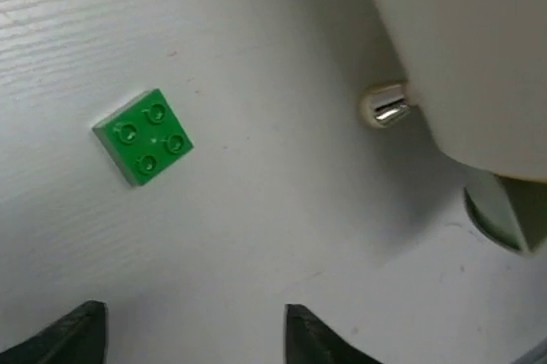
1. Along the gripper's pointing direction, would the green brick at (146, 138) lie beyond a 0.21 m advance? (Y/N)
N
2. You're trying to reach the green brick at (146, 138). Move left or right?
left
